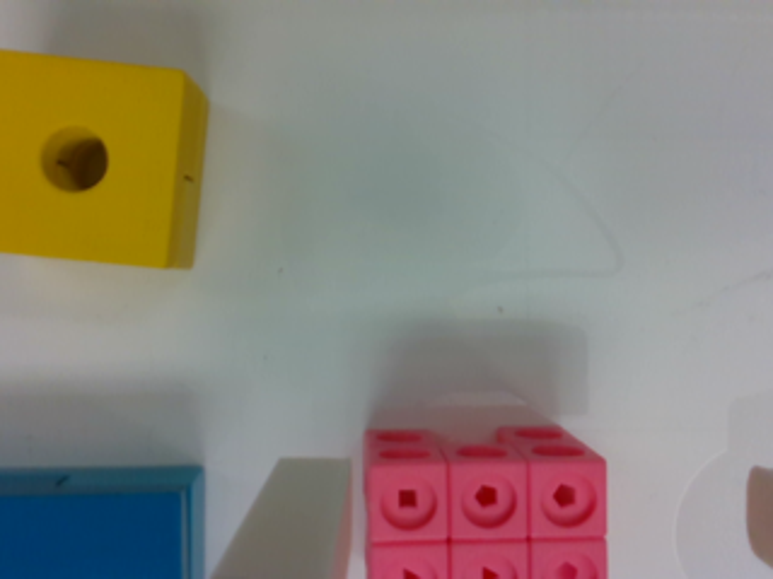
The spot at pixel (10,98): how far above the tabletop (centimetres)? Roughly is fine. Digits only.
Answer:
3
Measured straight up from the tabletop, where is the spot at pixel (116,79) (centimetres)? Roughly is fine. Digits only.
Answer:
3
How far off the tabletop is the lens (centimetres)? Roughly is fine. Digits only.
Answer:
21
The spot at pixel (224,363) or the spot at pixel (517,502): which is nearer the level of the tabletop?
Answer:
spot at pixel (224,363)
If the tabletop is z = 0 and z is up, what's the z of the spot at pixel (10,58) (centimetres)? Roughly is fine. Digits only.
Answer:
3
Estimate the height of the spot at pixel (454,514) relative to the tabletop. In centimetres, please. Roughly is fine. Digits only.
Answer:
4
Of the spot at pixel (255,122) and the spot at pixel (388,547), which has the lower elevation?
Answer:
spot at pixel (255,122)
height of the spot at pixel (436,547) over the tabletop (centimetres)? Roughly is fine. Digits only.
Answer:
4
